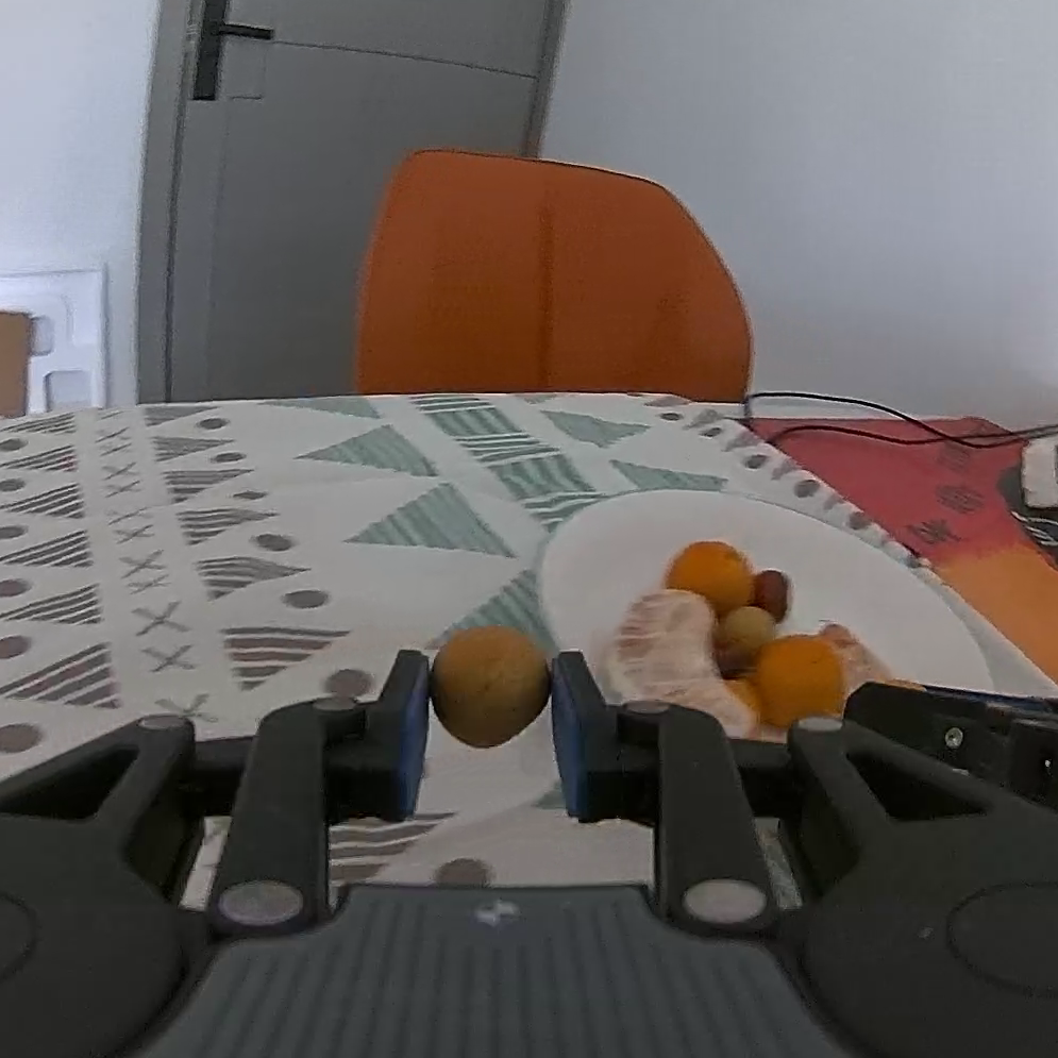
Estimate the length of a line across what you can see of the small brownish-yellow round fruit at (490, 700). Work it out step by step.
Real size ≈ 2.2 cm
Opposite edges: (490, 625), (490, 748)
Apparent size = 748 - 625 = 123 px
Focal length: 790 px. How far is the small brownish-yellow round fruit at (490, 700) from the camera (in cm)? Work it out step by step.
Distance = focal length · real size / apparent size = 790 · 2.2 / 123 = 14.1 cm
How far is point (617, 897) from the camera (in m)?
0.060
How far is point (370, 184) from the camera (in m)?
1.624
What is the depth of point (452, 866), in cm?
22.4
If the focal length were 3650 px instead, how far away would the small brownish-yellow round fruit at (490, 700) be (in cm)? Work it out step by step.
Distance = focal length · real size / apparent size = 3650 · 2.2 / 123 = 65.3 cm
